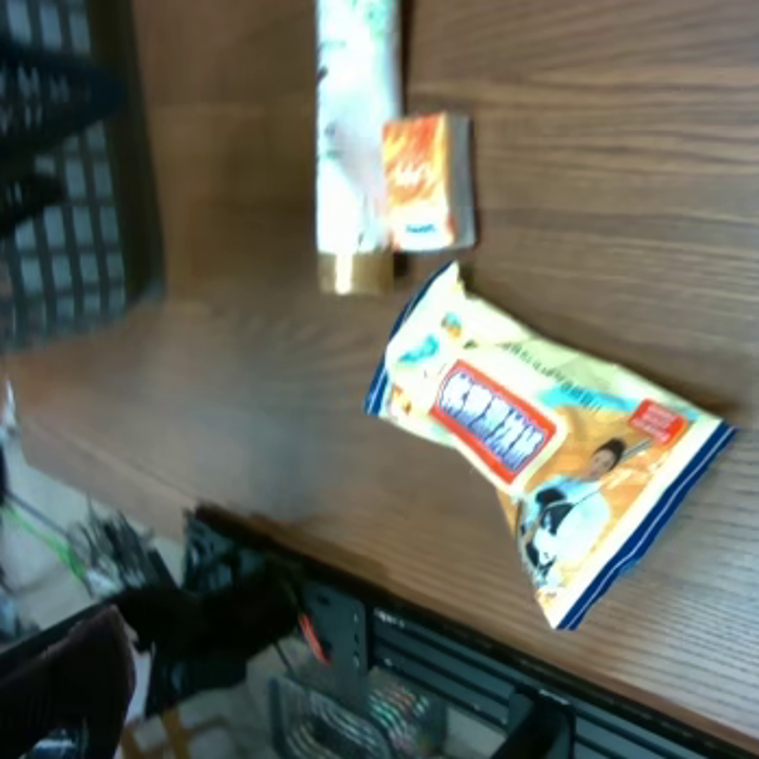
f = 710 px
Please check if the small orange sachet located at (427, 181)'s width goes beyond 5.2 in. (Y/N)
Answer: N
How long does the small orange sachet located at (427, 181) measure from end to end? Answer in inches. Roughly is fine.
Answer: 3 in
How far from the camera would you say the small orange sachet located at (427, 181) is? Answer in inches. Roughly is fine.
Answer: 16 in
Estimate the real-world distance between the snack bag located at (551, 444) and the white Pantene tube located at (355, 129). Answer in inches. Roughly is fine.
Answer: 9 in
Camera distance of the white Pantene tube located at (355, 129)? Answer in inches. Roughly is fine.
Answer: 16 in
